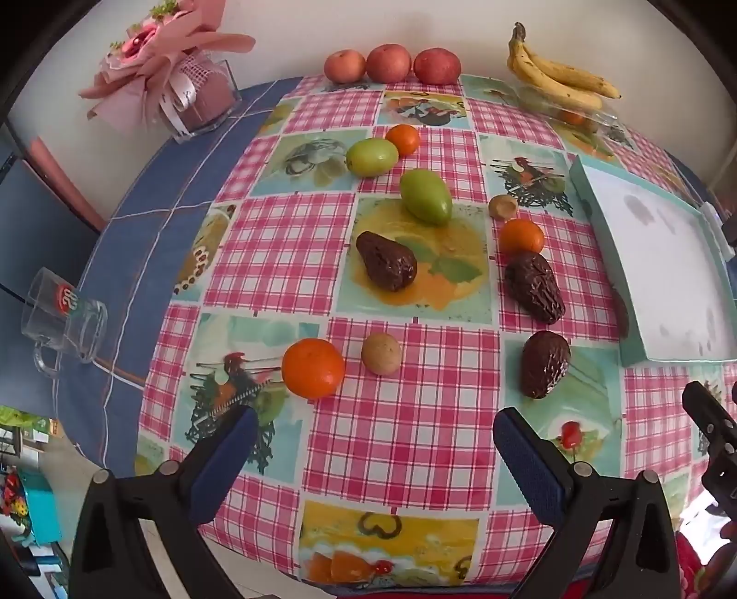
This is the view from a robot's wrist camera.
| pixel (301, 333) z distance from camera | 19.9 cm |
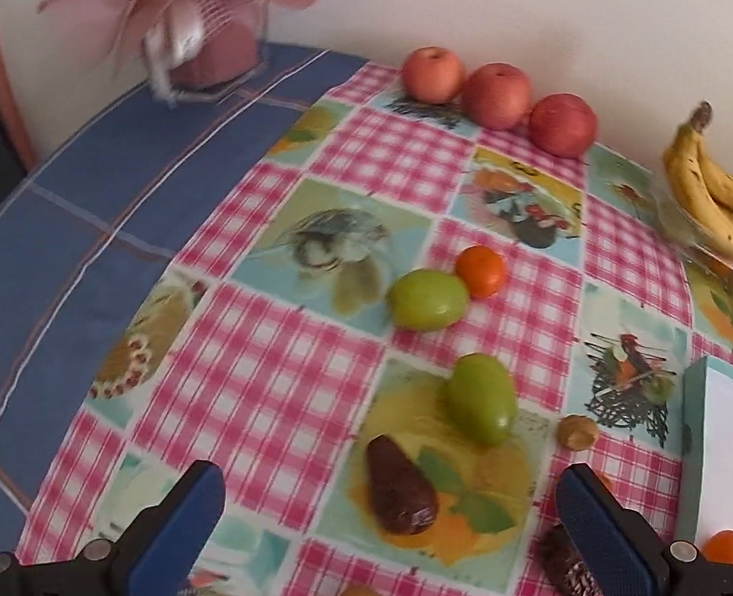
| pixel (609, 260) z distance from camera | 30.4 cm |
